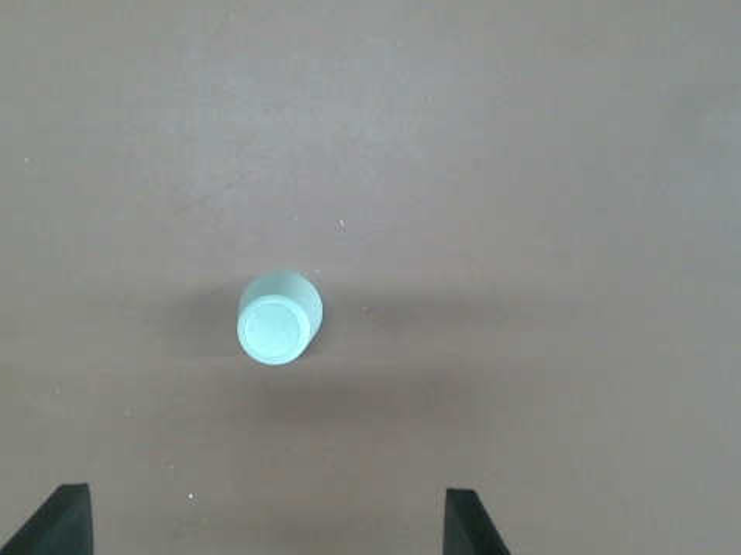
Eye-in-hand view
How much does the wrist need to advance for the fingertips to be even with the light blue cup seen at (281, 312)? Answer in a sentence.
The axial distance from the jaws to the light blue cup seen at (281, 312) is 30.0 cm.

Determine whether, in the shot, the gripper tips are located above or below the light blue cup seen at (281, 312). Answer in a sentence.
In the shot, the gripper tips are below the light blue cup seen at (281, 312).

